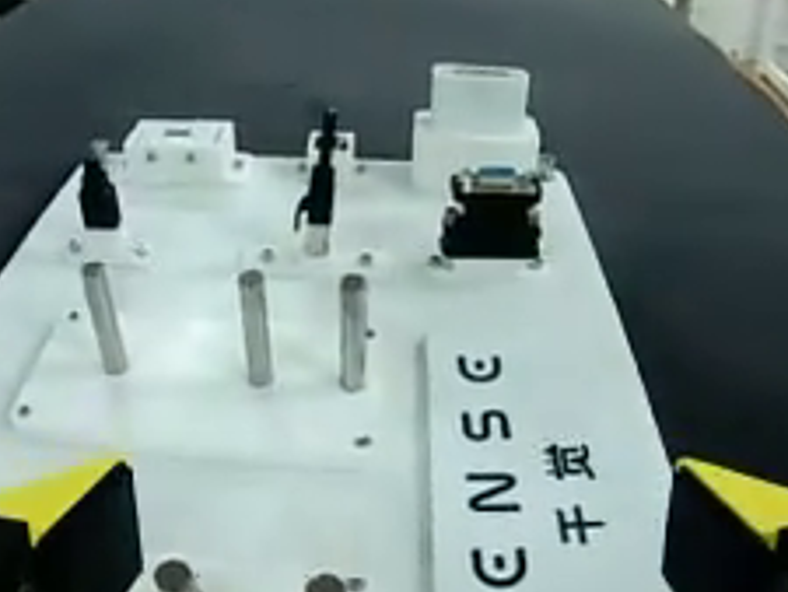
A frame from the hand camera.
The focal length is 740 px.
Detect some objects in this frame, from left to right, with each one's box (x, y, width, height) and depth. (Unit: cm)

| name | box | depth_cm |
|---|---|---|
| black connector | [77, 147, 46, 84] | 28.2 |
| metal peg | [81, 263, 49, 112] | 22.4 |
| metal peg | [238, 270, 35, 119] | 22.3 |

